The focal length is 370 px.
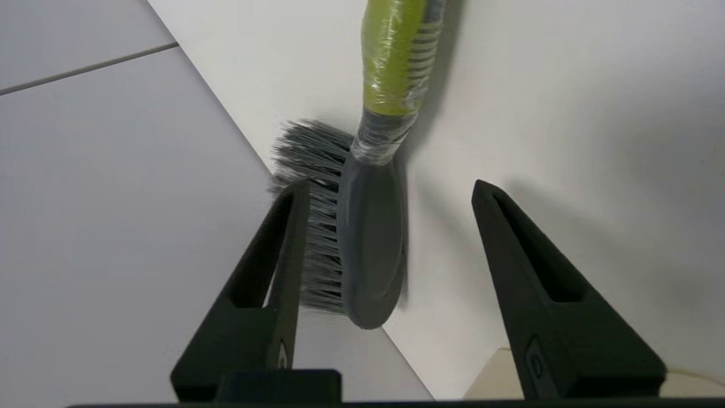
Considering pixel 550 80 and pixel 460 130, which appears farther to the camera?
pixel 460 130

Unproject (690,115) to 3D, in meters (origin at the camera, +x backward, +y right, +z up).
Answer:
(-0.104, 0.093, 0.027)

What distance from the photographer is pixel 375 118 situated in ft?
0.488

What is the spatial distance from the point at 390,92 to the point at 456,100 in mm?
34

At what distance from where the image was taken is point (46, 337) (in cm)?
22.0

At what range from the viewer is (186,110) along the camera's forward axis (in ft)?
0.964

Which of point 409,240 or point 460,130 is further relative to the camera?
point 409,240

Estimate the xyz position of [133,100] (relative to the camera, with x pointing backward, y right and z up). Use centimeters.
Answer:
(-27.7, -17.9, 8.4)

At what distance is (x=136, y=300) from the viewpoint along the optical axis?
9.66 inches

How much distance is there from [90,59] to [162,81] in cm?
4.8

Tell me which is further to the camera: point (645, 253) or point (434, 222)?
point (434, 222)

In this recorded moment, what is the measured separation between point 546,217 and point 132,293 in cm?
25.8

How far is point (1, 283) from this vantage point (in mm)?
217

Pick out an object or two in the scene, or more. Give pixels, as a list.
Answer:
- grey-black bristles (314,187)

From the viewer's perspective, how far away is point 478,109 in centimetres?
15.1

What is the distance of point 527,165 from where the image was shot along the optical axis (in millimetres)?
149

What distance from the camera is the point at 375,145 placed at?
162 millimetres

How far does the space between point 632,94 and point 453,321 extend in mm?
178
